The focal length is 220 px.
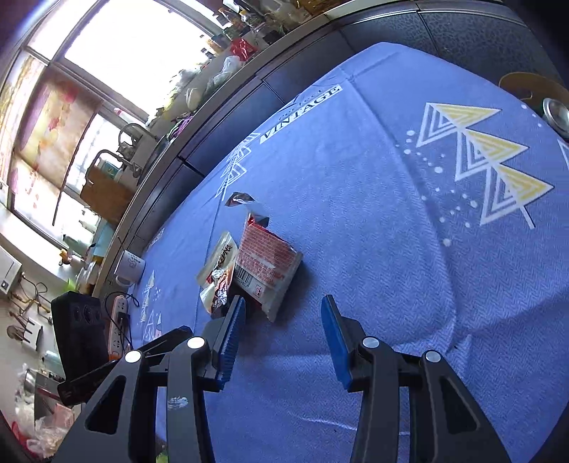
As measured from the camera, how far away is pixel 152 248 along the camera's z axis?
626 millimetres

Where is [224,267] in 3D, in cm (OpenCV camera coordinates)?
(-6.0, 2.3, 22.6)

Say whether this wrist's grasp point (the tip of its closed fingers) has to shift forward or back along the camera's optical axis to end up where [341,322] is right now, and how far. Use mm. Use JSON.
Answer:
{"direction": "back", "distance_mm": 37}

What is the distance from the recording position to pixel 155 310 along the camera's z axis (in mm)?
370

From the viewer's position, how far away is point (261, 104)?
0.619m

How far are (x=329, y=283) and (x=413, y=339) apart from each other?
0.233 ft

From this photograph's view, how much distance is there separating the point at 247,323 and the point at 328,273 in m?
0.090

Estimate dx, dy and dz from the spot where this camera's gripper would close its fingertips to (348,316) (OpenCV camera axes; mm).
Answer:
(42, 8, 1)

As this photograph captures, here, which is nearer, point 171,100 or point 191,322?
point 191,322

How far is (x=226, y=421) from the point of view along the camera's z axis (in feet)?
0.506

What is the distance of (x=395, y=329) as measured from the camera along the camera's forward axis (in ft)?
0.347

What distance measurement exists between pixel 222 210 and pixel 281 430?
29.5 centimetres

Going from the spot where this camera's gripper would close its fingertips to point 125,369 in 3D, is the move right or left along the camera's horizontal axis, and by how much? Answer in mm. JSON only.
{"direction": "left", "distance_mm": 58}

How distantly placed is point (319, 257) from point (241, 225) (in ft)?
0.428

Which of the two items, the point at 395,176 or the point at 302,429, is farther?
the point at 395,176

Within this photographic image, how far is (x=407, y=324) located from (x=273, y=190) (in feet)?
0.656

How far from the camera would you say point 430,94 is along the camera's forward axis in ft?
0.465

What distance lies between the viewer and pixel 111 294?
0.875 m

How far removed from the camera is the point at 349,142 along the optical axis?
0.196 meters

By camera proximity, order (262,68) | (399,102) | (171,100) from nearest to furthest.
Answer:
(399,102) < (262,68) < (171,100)

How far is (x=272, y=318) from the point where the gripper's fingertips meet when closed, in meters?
0.039

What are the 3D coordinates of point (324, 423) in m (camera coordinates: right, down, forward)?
(0.028, 0.115, 0.105)

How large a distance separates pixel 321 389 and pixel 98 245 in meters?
1.481

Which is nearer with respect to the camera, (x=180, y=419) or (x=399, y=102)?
(x=180, y=419)

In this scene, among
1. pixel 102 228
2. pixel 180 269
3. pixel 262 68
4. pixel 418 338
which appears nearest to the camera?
pixel 418 338

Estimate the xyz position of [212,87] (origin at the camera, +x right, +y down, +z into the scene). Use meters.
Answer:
(-0.338, -0.781, 0.832)

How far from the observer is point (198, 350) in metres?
0.074
